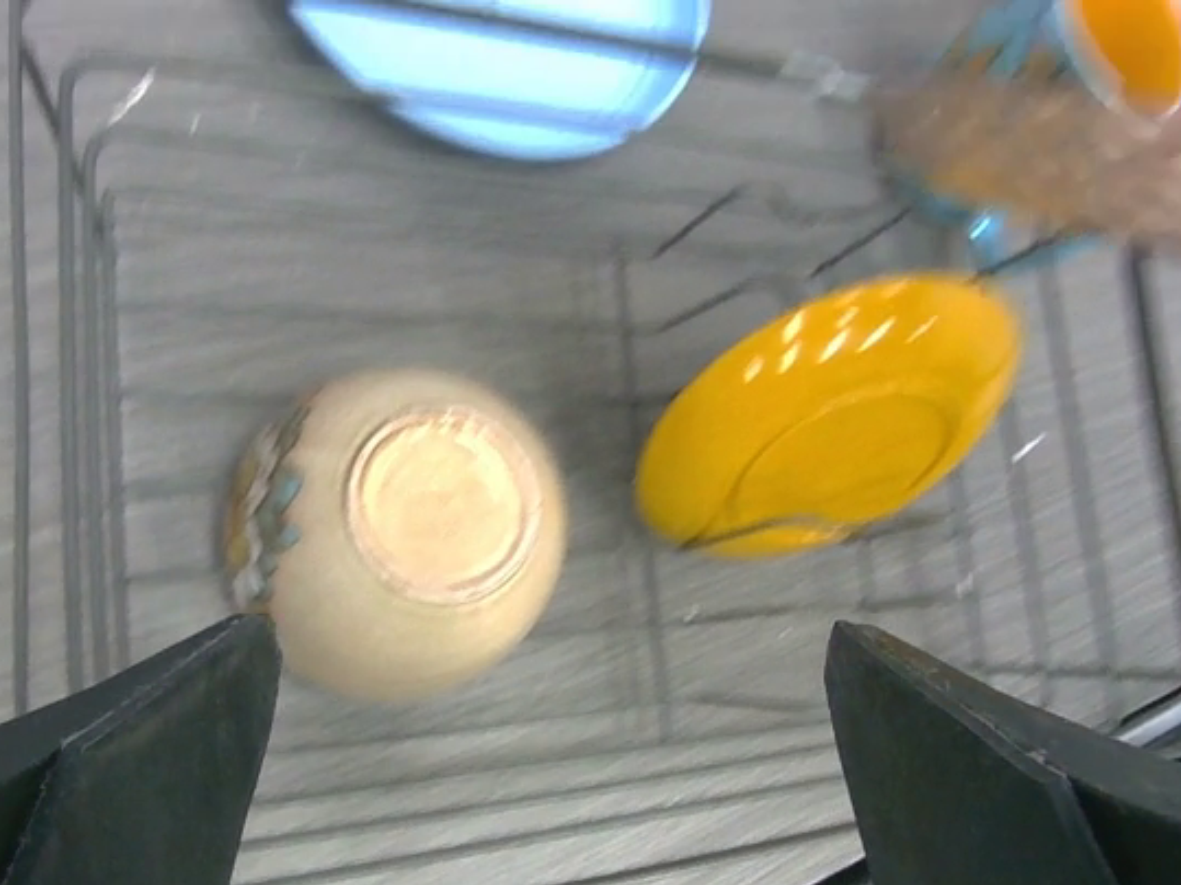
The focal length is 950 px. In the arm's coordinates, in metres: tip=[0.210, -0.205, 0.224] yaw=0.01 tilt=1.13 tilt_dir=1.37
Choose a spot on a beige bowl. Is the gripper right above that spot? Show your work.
Beige bowl: at (406, 529)
Spot straight below the gripper: (354, 683)
Gap right in the image ≈ 0.009 m
Gap up in the image ≈ 0.044 m
Image right, in the arm's axes = (cos(yaw), sin(yaw)) = (cos(0.01), sin(0.01)) = (1.000, 0.010)
Image up, in the arm's axes = (-sin(yaw), cos(yaw)) = (-0.010, 1.000)
Move = gap right · image right + gap up · image up = 0.009 · (1.000, 0.010) + 0.044 · (-0.010, 1.000) = (0.009, 0.044) m
Target = tip + move = (0.210, -0.205) + (0.009, 0.044) = (0.219, -0.161) m
Distance to move = √(0.009² + 0.044²) = 0.045 m
Lined up (within 0.02 m)? 0.045 ≥ 0.02, so no
